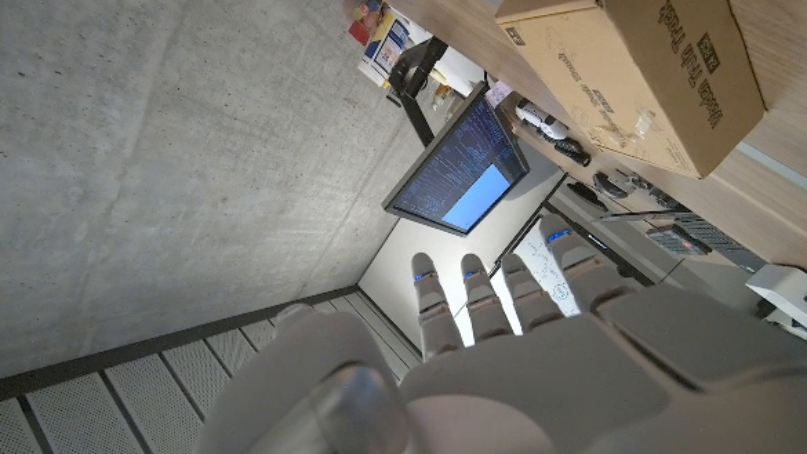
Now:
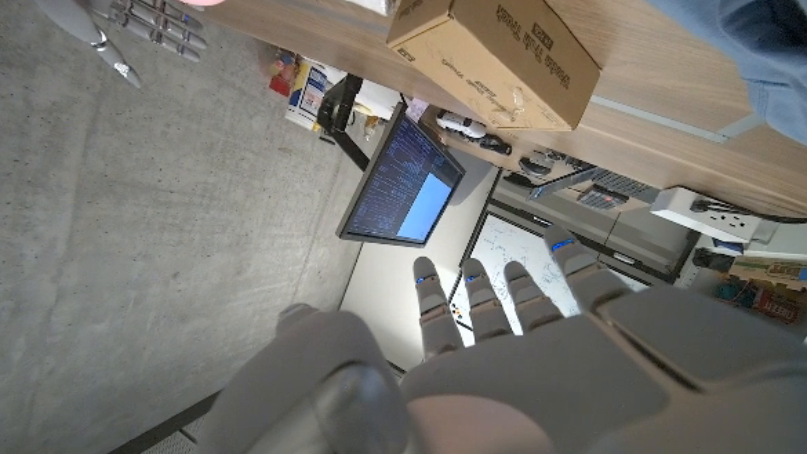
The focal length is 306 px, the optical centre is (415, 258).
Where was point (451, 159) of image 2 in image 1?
[519, 154]
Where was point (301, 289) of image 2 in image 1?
[336, 241]
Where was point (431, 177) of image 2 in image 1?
[492, 168]
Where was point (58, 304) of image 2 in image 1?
[119, 200]
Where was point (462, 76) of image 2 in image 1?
[579, 79]
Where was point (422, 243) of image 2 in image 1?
[465, 233]
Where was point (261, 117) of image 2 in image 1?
[334, 62]
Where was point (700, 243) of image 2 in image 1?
[773, 317]
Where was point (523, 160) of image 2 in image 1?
[599, 176]
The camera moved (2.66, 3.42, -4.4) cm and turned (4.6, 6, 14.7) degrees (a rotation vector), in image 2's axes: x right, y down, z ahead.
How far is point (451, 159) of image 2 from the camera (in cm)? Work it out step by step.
Same point in image 1: (519, 154)
Lens distortion: small, but non-square pixels can throw off triangulation
Depth ≈ 116.2 cm
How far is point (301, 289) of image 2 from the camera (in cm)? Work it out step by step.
Same point in image 1: (336, 241)
Lens distortion: small
Corrected for the turn = (336, 241) rotated by (-4.6, -6, -14.7) degrees = (302, 291)
Parallax in y = 291 - 289 = 2 px, too small to triangulate
Depth ≈ 207.1 cm
